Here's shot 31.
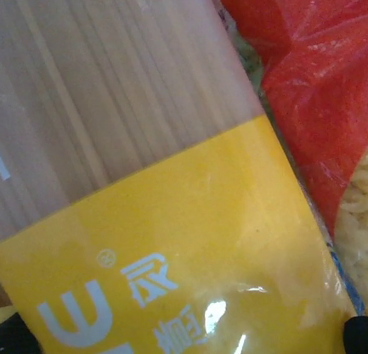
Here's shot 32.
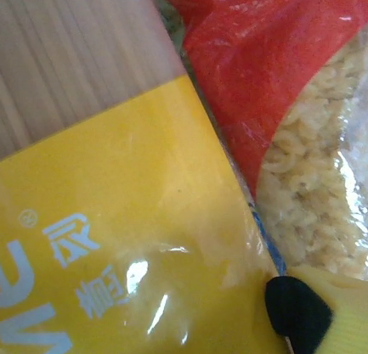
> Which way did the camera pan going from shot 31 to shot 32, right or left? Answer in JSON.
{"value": "right"}
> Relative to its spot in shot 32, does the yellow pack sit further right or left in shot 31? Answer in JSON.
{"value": "right"}
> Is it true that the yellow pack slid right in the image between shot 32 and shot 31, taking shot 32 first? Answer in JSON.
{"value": "yes"}
